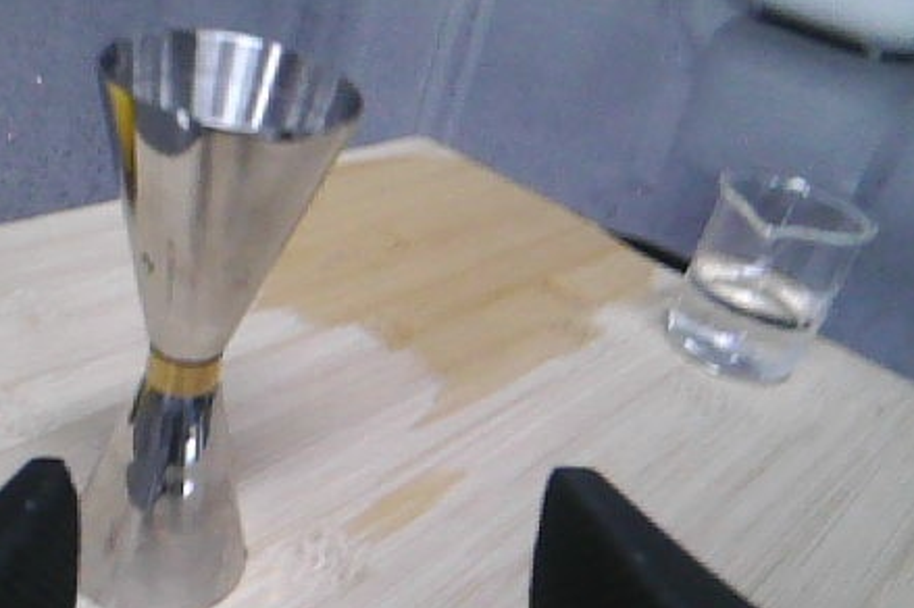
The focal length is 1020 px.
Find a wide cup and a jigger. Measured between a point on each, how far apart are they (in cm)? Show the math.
Wide cup: at (779, 242), depth ≈ 32.9 cm
Jigger: at (227, 188), depth ≈ 16.8 cm
Difference in the image plane ≈ 16.2 cm
Depth difference = 32.9 − 16.8 = 16.1 cm
Distance = √(difference in the image plane² + depth difference²) = √(16.2² + 16.1²) = 22.8 cm
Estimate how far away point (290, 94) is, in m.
0.188
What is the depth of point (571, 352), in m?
0.345
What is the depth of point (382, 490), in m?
0.265
